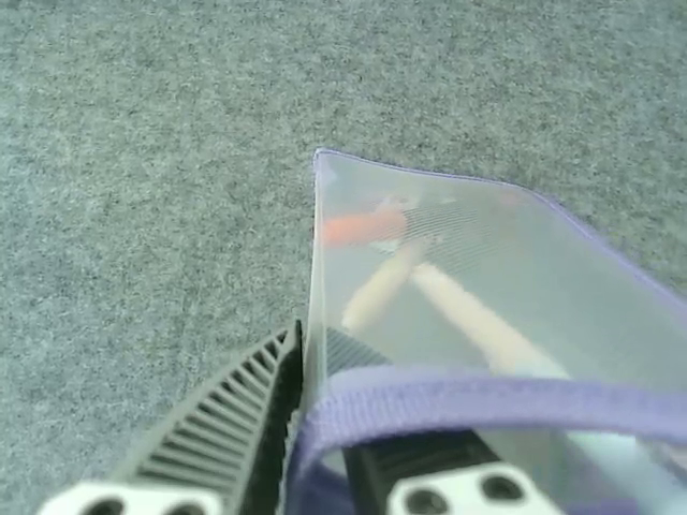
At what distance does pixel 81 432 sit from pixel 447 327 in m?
0.185

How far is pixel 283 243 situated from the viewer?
27.1 centimetres

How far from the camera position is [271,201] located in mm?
279

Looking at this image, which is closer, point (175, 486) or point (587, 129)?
point (175, 486)

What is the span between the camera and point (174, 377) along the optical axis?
0.246 m

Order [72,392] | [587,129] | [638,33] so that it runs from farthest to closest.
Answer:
1. [638,33]
2. [587,129]
3. [72,392]

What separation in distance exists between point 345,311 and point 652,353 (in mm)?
151

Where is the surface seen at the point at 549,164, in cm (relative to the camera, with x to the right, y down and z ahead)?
(12.6, -5.7, 29.6)

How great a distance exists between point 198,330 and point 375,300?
94 millimetres

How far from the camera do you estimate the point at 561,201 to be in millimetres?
289

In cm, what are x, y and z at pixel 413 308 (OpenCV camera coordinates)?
(3.7, 2.6, 24.5)

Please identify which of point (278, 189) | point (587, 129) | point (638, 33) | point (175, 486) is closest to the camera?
point (175, 486)

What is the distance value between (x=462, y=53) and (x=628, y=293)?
181mm

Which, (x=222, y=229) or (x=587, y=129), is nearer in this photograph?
(x=222, y=229)

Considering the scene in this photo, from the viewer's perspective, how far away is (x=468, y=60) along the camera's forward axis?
0.318 metres

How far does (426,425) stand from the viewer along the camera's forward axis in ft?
0.283

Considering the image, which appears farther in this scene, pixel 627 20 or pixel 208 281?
pixel 627 20

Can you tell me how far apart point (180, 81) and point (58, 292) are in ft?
0.471

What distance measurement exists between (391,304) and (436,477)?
0.565ft

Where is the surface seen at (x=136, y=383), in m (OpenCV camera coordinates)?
(-0.103, 0.063, 0.244)

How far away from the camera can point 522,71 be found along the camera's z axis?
317 mm

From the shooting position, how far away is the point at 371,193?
269mm

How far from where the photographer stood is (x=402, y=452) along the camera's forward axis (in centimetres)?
8.4
